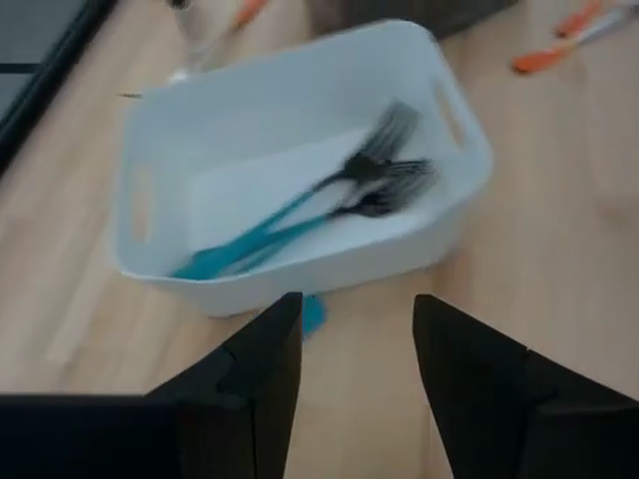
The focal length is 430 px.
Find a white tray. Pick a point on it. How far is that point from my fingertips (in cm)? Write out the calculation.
Where the fingertips would meet: at (366, 318), depth ≈ 11.0 cm
White tray: at (238, 133), depth ≈ 31.5 cm
Ahead = object depth - fingertip depth = 31.5 - 11.0 = 20.5 cm
Right of the fingertips ≈ -7.4 cm
Down from the fingertips ≈ -9.9 cm
Total distance = √(ahead² + right² + down²) = √(20.5² + (-7.4)² + (-9.9)²) = 23.9 cm
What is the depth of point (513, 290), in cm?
25.3
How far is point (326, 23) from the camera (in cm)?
38.4
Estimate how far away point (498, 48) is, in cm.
34.9
